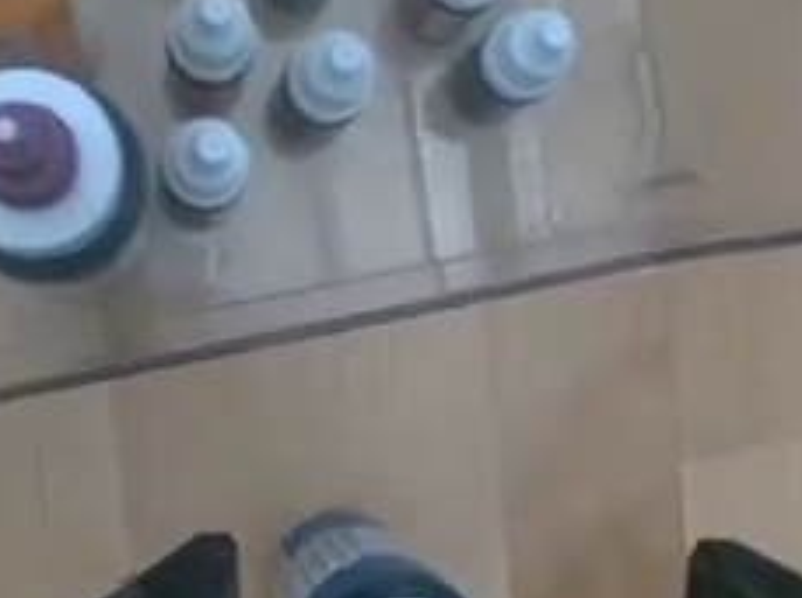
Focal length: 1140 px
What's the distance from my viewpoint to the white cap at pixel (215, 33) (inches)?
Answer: Somewhere near 9.2 inches.
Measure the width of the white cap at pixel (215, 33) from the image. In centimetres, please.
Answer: I'd say 1.8 centimetres.
